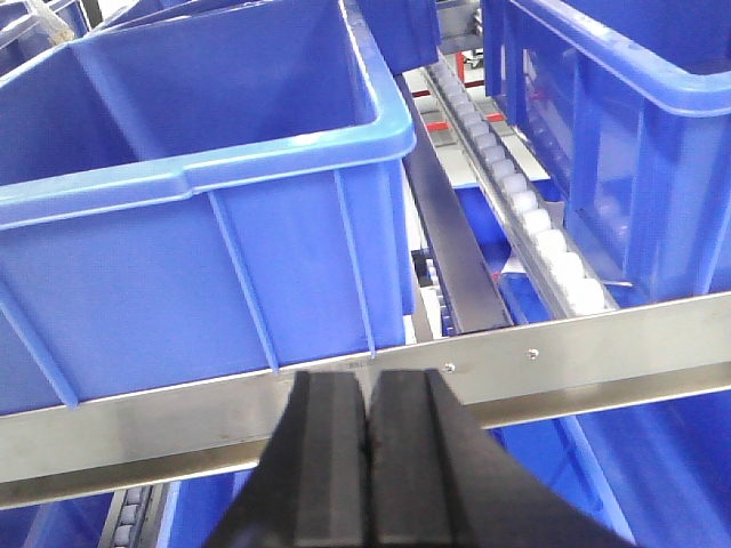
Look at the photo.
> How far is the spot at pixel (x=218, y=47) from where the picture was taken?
~66.9 cm
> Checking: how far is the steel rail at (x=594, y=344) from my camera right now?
~38.0 cm
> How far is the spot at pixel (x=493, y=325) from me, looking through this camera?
~37.8 cm
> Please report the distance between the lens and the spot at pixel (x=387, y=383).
~10.8 cm
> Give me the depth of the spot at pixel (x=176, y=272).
~32.2 cm
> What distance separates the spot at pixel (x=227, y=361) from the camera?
~36.3 cm
